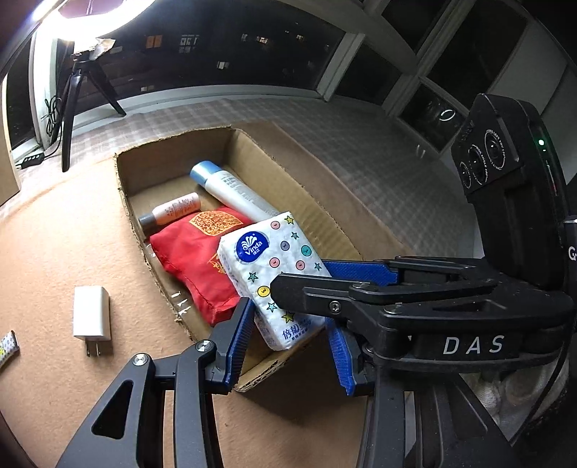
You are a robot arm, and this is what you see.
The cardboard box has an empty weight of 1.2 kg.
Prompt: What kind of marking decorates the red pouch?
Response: A gold-coloured design

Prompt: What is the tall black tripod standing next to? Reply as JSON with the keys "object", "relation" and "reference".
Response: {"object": "black tripod", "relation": "next to", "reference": "window"}

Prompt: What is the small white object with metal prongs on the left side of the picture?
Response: A plug-in charger

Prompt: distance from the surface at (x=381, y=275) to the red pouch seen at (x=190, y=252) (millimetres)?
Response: 140 millimeters

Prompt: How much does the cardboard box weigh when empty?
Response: 1.2 kg

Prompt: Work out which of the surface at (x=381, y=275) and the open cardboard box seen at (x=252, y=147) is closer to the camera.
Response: the surface at (x=381, y=275)

